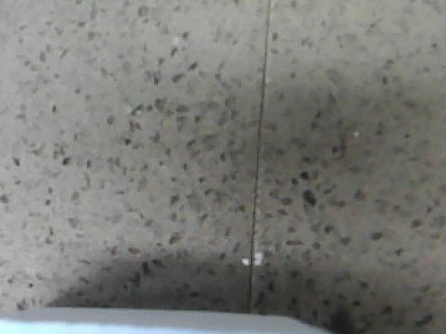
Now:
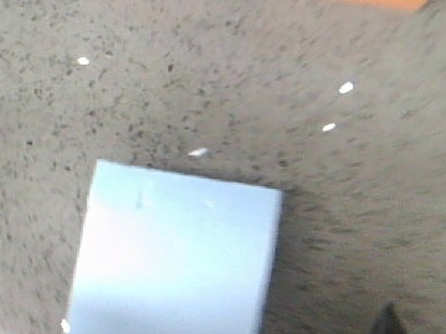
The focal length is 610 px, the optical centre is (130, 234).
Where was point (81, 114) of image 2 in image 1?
out of view
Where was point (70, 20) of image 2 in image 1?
out of view
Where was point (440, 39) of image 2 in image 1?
out of view
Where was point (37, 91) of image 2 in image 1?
out of view
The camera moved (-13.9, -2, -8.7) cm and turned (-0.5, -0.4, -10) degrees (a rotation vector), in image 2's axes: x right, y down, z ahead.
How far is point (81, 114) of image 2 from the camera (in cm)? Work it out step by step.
In image 1: out of view, so can't triangulate
Estimated depth: about 25.4 cm
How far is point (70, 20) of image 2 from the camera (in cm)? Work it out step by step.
In image 1: out of view, so can't triangulate
Estimated depth: about 25.7 cm
